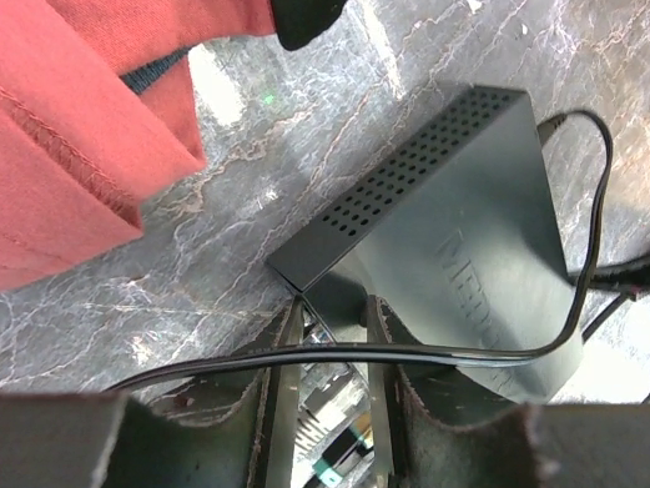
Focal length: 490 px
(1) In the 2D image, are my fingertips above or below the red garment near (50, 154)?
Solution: In the 2D image, the fingertips are below the red garment near (50, 154).
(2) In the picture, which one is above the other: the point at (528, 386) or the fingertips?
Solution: In the picture, the fingertips are above the point at (528, 386).
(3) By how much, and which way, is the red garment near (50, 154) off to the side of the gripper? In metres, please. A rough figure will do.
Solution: For the red garment near (50, 154): 0.05 meters left.
